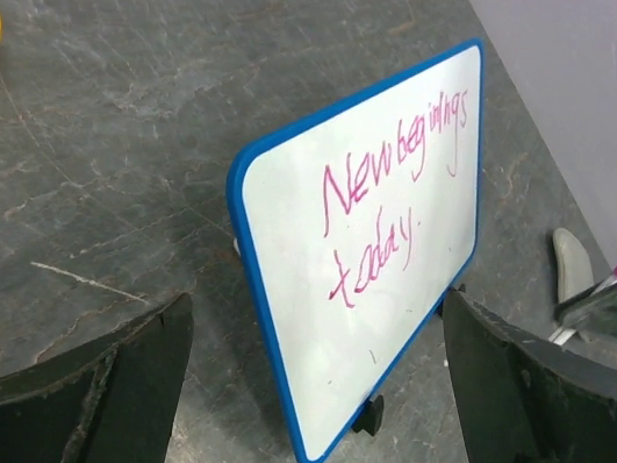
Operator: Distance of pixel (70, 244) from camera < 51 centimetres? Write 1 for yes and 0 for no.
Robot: 1
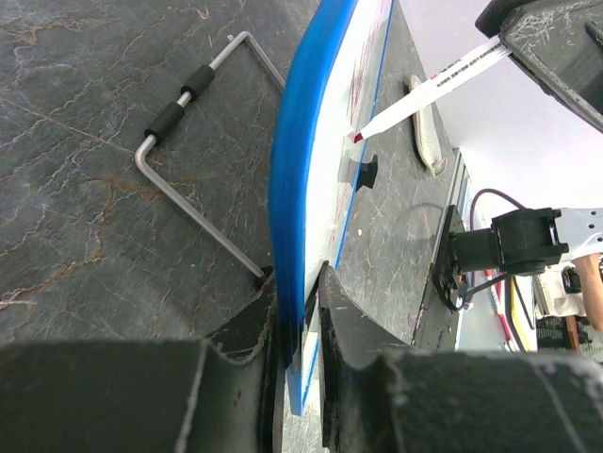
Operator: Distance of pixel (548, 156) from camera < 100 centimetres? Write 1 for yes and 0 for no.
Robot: 1
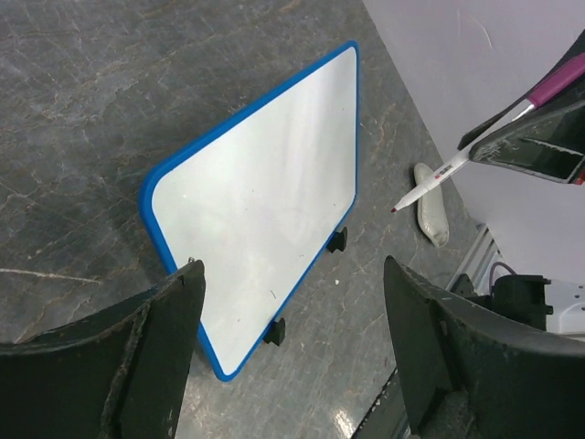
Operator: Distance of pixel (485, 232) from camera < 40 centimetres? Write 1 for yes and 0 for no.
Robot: 0
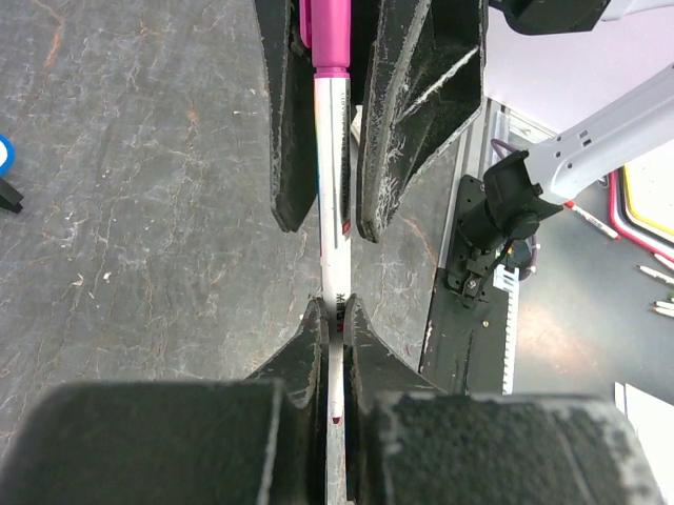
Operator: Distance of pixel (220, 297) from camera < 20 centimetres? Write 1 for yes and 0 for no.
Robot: 0
